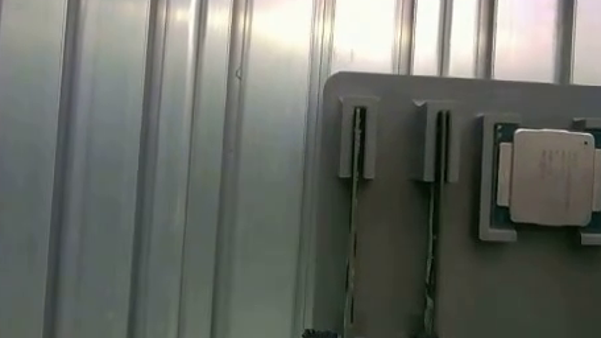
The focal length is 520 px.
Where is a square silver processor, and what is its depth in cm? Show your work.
Pixel: (552, 169)
Opposite edges: (550, 225), (555, 130)
Span in the image = √((555 - 550)² + (225 - 130)²) = 95 px
Actual span ≈ 4.3 cm
Depth = focal length × actual span / span in the image = 520 × 4.3 / 95 = 23.5 cm
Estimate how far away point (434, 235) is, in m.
0.234
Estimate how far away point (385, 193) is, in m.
0.244
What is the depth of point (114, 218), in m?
0.246
